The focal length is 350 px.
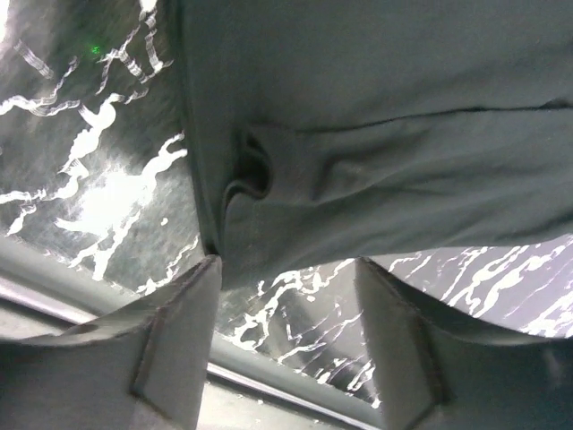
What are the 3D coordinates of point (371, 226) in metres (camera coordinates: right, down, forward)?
(0.055, 0.005, 0.240)

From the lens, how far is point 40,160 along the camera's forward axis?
0.165 m

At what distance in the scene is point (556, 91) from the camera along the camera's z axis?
233 millimetres

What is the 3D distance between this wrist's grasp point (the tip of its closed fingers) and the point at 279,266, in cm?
7.4

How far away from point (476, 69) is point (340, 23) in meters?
0.099

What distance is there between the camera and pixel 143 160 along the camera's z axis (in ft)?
0.591

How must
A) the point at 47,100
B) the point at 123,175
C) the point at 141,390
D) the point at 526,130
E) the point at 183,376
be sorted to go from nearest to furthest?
1. the point at 141,390
2. the point at 183,376
3. the point at 47,100
4. the point at 123,175
5. the point at 526,130

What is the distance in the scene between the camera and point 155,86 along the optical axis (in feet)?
0.541

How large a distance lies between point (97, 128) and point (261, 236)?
102mm

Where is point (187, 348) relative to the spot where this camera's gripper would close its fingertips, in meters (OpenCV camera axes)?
(-0.029, 0.019, -0.045)

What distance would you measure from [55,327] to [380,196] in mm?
219

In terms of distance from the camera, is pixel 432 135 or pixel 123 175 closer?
pixel 123 175

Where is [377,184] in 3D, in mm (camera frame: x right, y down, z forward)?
(57, -22, 228)

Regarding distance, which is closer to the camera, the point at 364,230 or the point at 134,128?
the point at 134,128

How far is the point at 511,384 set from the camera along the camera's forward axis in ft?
0.167

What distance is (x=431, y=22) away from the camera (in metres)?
0.190

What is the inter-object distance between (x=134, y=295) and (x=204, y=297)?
11.5 cm

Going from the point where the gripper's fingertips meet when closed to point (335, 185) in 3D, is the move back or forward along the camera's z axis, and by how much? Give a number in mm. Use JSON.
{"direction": "forward", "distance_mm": 54}

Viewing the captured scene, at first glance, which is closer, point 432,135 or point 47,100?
point 47,100

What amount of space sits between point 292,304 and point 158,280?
3.97 inches

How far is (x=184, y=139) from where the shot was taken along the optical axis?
18.1 centimetres

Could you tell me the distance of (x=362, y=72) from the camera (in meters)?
0.191

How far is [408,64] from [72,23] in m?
0.167

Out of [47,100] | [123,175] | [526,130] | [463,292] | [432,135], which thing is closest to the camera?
[47,100]

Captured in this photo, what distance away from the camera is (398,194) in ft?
0.768

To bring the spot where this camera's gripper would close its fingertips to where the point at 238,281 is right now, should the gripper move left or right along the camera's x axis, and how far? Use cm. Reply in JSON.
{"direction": "left", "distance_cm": 3.0}

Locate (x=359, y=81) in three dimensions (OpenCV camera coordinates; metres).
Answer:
(0.038, -0.075, 0.193)
